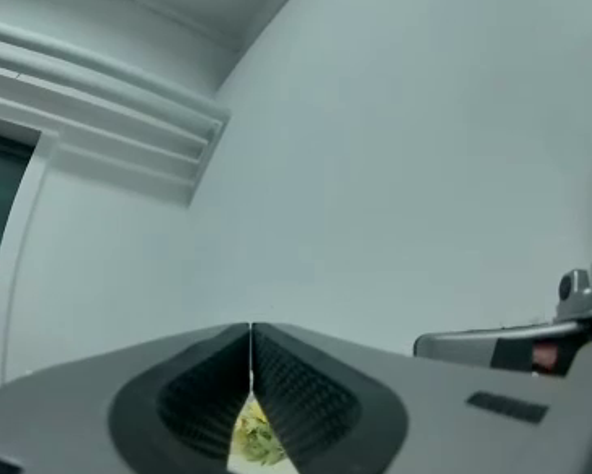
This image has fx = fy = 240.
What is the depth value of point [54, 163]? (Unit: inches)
34.5
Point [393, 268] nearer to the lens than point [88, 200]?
yep
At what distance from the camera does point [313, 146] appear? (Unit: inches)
24.7
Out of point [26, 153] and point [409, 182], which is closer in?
point [409, 182]
